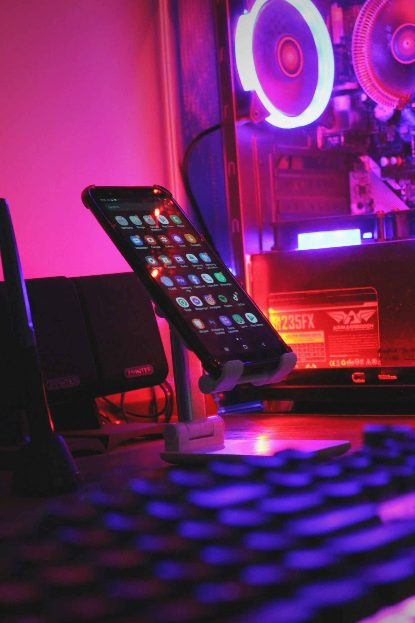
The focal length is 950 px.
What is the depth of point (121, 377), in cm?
75.8
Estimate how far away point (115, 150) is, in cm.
92.5
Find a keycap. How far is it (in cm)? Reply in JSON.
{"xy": [228, 495], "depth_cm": 40.3}
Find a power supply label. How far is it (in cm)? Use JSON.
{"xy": [329, 326], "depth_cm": 79.7}
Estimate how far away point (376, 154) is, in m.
0.851
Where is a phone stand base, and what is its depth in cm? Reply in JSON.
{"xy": [218, 447], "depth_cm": 57.7}
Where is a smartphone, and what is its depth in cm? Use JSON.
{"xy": [186, 277], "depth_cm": 58.1}
